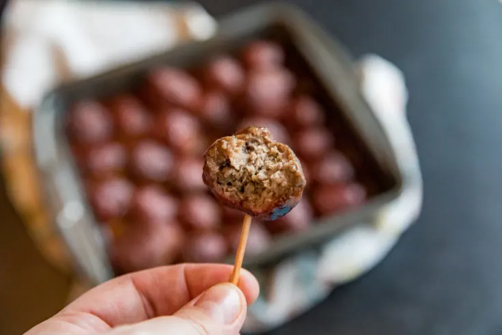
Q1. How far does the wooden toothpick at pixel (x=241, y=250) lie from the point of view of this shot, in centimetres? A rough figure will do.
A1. 25

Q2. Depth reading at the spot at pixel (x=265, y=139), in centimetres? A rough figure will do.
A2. 26

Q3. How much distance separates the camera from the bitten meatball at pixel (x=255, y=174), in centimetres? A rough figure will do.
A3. 26

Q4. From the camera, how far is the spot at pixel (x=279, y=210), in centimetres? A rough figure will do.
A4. 26

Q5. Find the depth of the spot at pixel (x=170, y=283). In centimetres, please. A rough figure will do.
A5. 31

